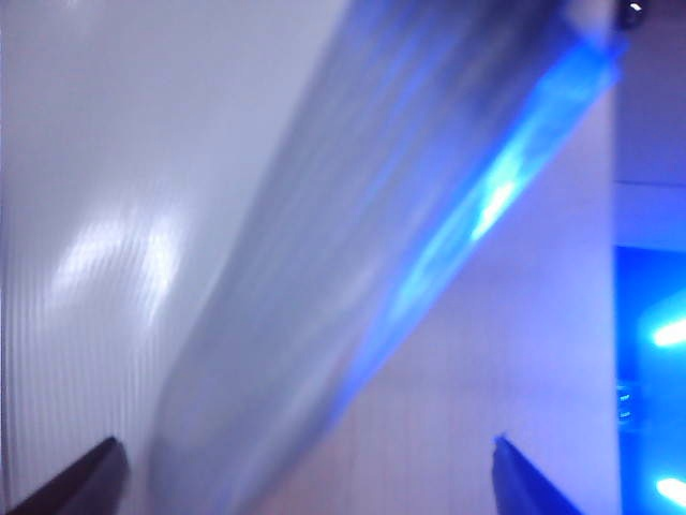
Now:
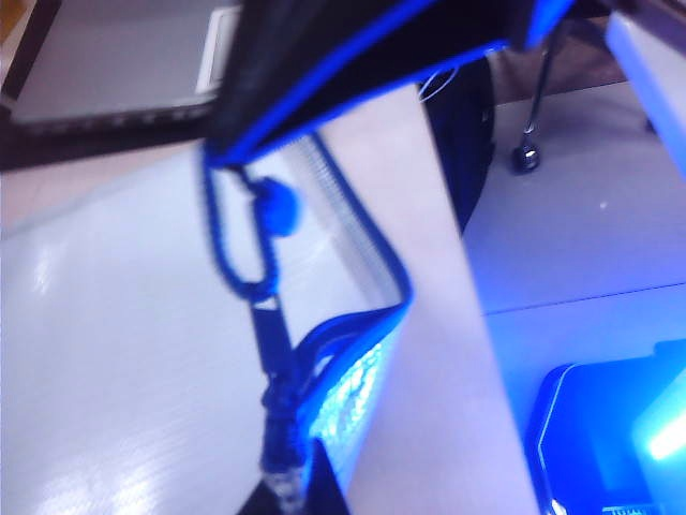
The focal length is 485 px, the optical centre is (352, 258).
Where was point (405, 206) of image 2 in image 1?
out of view
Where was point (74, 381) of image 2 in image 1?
[102, 97]
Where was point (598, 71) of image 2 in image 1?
out of view
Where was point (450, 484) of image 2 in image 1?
[522, 289]
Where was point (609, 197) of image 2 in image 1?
out of view
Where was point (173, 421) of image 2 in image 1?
[214, 162]
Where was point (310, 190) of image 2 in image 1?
out of view
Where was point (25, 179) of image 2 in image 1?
out of view
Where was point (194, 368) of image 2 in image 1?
[244, 109]
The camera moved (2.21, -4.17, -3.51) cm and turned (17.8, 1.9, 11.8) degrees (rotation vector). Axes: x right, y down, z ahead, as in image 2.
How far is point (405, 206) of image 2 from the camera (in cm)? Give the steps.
Match in image 1: out of view, so can't triangulate
Depth ~ 28.1 cm
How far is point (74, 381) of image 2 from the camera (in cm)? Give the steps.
Match in image 1: (102, 97)
Lens distortion: small
Corrected for the turn = (102, 97) rotated by (-17.8, -1.9, -11.8) degrees = (79, 305)
Parallax in y = 305 - 381 = -76 px
Pixels from centre = 305 - 258 = 47 px
Depth = (focal length * move down - pixels from centre * move ahead) / parallax = (485 * (-4.17) - 47 * (-3.51)) / (-76) = (-2022.45 - (-164.97)) / (-76) = -1857.48 / (-76) = 24.4 cm
